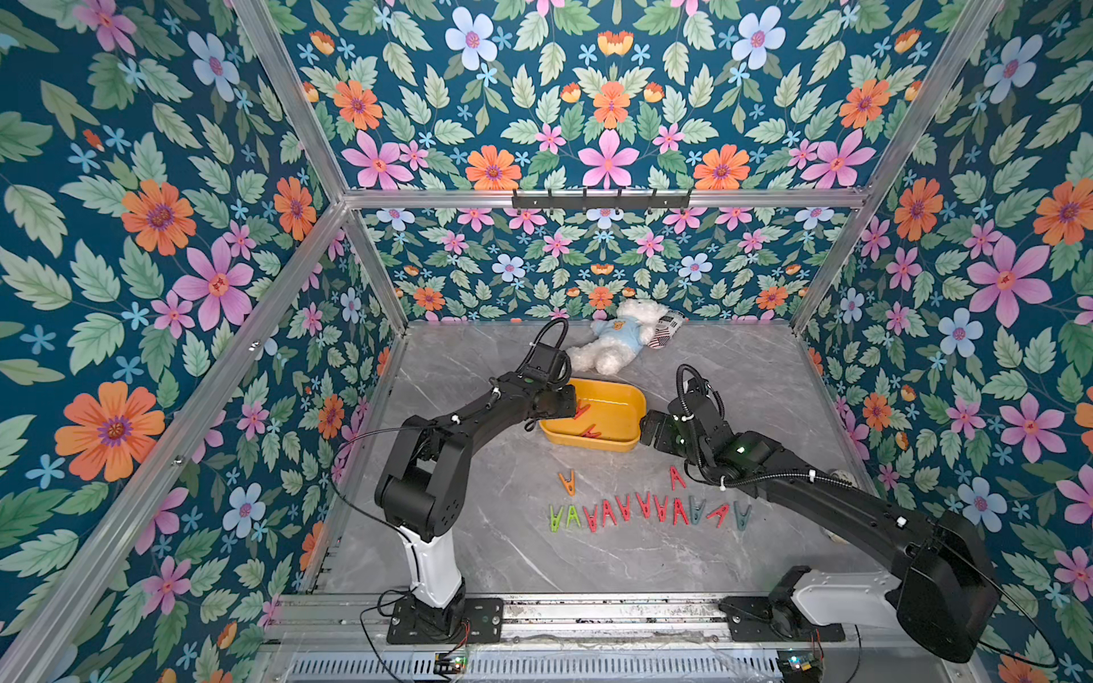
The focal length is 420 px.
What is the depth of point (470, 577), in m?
0.806
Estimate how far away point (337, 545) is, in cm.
85.5
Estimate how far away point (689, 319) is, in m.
1.251
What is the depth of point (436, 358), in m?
1.149
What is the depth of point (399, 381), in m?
1.101
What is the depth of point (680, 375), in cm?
63.6
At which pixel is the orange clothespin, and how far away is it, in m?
(568, 482), 0.909 m
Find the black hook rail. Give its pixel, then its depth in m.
(551, 202), 0.941 m
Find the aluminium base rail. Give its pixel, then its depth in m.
(572, 618), 0.767 m
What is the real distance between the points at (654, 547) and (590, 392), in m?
0.390
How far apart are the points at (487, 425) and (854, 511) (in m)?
0.459
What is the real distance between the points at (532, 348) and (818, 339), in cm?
86.4
